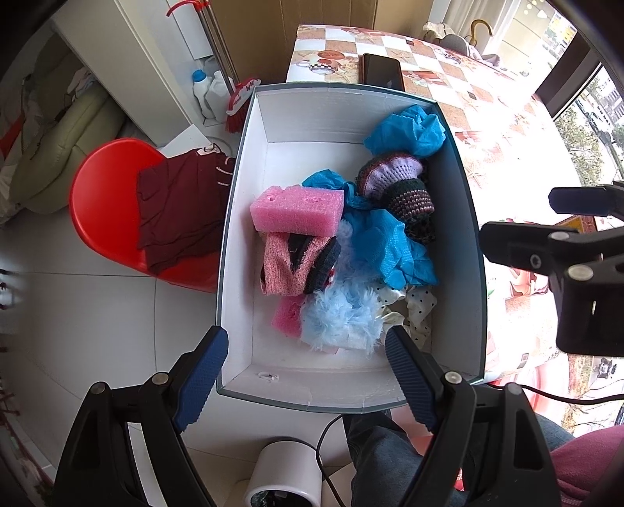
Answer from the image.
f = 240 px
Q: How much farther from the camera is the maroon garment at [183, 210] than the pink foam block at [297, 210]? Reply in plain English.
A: From the camera, the maroon garment at [183, 210] is more distant than the pink foam block at [297, 210] by 35.3 cm.
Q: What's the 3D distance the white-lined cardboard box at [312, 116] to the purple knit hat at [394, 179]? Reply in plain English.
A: The actual distance between the white-lined cardboard box at [312, 116] and the purple knit hat at [394, 179] is close to 13.1 cm.
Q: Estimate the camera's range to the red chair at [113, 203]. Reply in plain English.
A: The depth of the red chair at [113, 203] is 42.5 cm.
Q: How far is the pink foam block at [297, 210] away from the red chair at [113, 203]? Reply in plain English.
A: In the real scene, the pink foam block at [297, 210] and the red chair at [113, 203] are separated by 53.2 cm, point to point.
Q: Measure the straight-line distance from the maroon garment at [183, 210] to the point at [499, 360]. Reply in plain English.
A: The vector from the maroon garment at [183, 210] to the point at [499, 360] has a length of 69.0 cm.
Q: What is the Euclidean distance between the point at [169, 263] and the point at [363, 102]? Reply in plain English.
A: A string stretched from the point at [169, 263] to the point at [363, 102] would measure 53.2 cm.
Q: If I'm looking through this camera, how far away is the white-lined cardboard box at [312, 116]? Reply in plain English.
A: From the viewpoint of this photo, the white-lined cardboard box at [312, 116] is 24.2 cm away.
